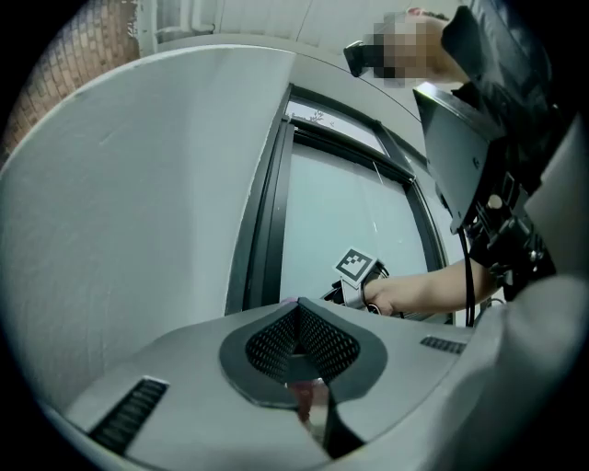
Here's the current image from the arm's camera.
Query: What is the depth value of the spot at pixel 383,173?
Result: Around 68.6 cm
Query: Of the spot at pixel 316,281 and the spot at pixel 278,229, which has the smaller depth?
Result: The spot at pixel 278,229
Query: Which is closer to the camera if you compare the spot at pixel 412,173 and the spot at pixel 259,327?
Result: The spot at pixel 259,327
Query: What's the range from the camera to the spot at pixel 313,350?
Result: Around 8.3 cm
